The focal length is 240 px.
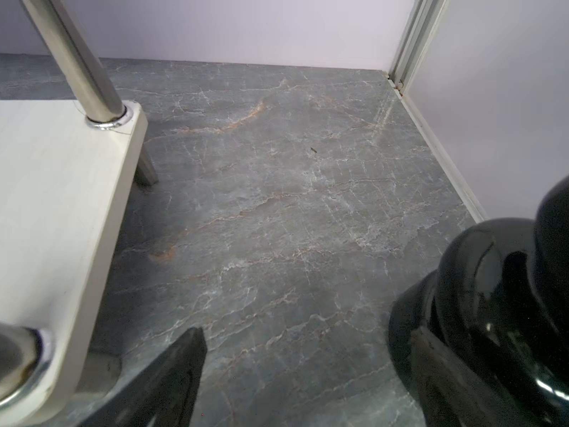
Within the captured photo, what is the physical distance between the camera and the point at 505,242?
112mm

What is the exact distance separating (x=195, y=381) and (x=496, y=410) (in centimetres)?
9.5

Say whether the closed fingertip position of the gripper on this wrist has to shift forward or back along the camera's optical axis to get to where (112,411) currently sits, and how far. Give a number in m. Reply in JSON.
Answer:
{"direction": "back", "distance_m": 0.033}

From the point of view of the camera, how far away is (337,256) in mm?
215

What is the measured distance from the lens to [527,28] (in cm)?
22.7

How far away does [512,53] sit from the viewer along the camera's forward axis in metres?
0.244

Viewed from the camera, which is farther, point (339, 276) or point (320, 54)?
point (320, 54)

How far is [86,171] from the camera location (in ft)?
0.554

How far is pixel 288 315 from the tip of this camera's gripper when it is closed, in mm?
95

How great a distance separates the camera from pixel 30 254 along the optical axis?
5.41 inches

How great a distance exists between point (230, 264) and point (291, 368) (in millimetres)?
88

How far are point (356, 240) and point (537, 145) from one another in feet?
0.697

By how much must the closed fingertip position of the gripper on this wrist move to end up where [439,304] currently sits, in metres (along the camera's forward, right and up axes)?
(0.024, 0.073, 0.004)

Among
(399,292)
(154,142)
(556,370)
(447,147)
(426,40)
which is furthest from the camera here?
(426,40)

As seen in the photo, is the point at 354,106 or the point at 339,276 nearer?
the point at 339,276

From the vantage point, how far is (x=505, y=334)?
0.095 metres

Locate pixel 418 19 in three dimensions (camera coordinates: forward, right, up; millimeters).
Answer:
(352, 211, 284)

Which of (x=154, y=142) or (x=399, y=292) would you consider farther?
(x=154, y=142)

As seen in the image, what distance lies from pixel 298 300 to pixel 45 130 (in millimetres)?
220

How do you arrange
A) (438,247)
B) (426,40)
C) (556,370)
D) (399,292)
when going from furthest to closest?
(426,40) → (438,247) → (399,292) → (556,370)

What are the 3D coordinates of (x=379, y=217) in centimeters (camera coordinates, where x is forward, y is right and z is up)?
(23.9, 9.9, -0.4)

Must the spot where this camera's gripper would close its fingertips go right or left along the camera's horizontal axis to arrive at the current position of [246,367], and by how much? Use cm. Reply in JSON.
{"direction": "left", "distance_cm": 3.4}

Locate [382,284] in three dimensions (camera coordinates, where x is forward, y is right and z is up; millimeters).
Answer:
(202, 86, -58)

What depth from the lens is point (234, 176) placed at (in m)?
0.259

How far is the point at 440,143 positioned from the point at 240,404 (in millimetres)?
353

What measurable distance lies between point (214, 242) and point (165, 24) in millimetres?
313

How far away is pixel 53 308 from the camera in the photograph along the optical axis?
12.3 cm
